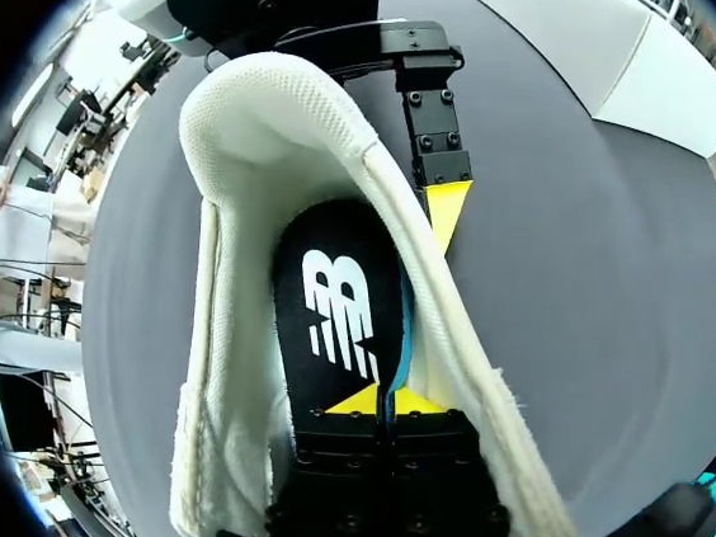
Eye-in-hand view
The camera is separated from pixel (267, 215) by 9.5 centimeters.
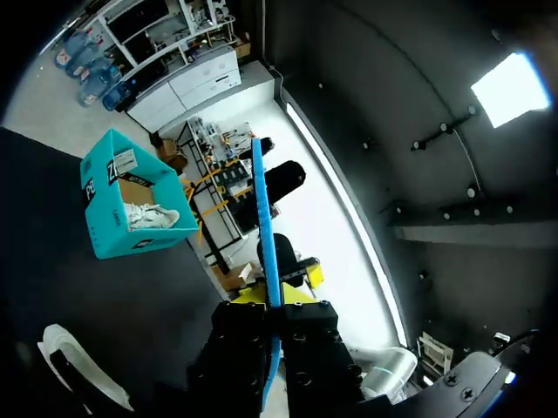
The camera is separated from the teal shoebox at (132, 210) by 39.3 centimeters.
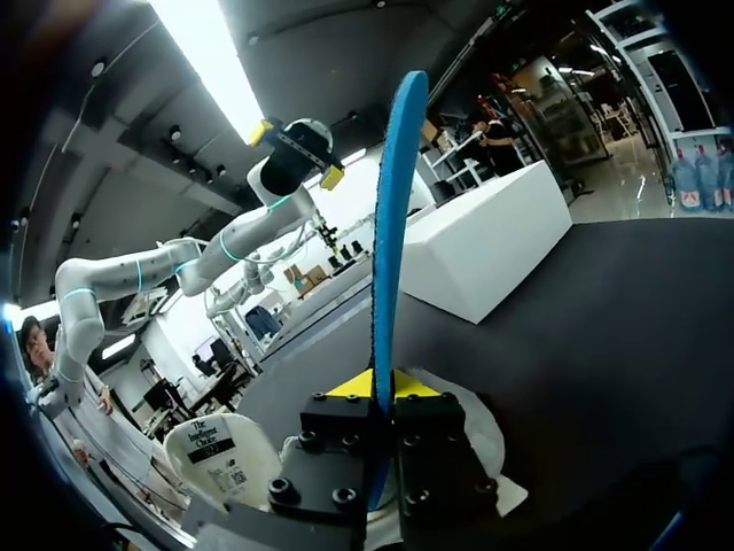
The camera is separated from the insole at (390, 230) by 7.7 centimeters.
